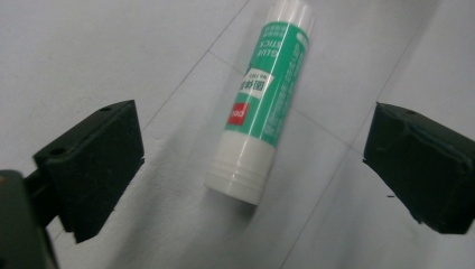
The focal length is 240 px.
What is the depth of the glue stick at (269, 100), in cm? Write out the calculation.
Physical size ≈ 2.4 cm
Opposite edges: (239, 89), (289, 107)
Size in pixels = √((289 - 239)² + (107 - 89)²) = 53 px
Distance = focal length × physical size / size in pixels = 240 × 2.4 / 53 = 10.9 cm
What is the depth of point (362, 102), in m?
0.133
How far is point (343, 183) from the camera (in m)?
0.123
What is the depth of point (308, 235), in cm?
11.7
